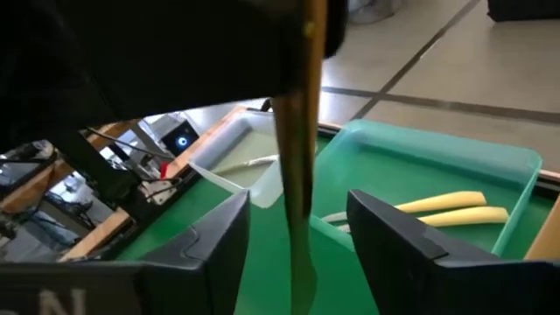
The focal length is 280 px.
| d(the surface at 363,88, the surface at 528,101) | 1.033 metres |
| farther object (the surface at 332,184 | the surface at 437,220) | the surface at 332,184 |
| the surface at 43,105 z distance from camera | 0.063 metres |
| the surface at 528,101 observed depth | 1.462 metres |
| the surface at 363,88 depth value | 2.244 metres |
| the surface at 451,53 distance to camera | 2.055 metres |
| the surface at 432,150 camera distance | 0.401 metres |
